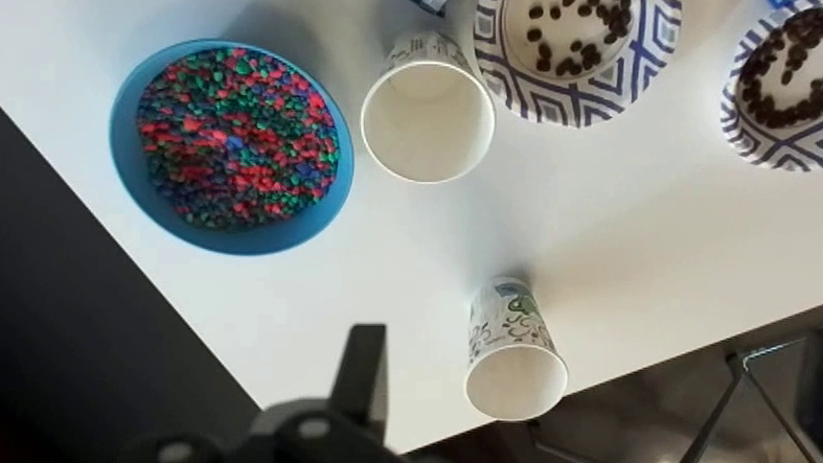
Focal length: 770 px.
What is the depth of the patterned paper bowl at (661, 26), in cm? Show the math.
True size ≈ 14.9 cm
Opposite edges: (473, 24), (680, 24)
Apparent size = 680 - 473 = 207 px
Distance = focal length × true size / apparent size = 770 × 14.9 / 207 = 55.4 cm
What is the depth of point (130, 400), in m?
1.168
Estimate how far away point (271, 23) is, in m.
0.573
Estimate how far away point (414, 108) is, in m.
0.613
